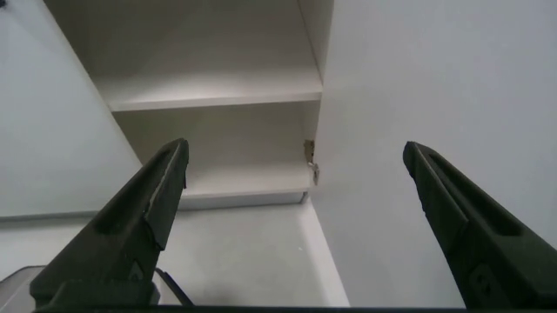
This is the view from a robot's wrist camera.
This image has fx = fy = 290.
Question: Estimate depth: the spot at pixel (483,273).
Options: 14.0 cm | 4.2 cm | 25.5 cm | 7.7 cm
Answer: 7.7 cm

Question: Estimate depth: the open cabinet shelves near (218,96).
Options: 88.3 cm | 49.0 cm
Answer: 49.0 cm

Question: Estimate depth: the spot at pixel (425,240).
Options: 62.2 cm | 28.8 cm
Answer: 28.8 cm

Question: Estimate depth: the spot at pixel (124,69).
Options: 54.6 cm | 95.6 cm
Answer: 54.6 cm

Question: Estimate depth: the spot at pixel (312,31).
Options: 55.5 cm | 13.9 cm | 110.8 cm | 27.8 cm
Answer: 55.5 cm

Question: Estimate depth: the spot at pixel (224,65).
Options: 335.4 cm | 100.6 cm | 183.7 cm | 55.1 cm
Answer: 55.1 cm

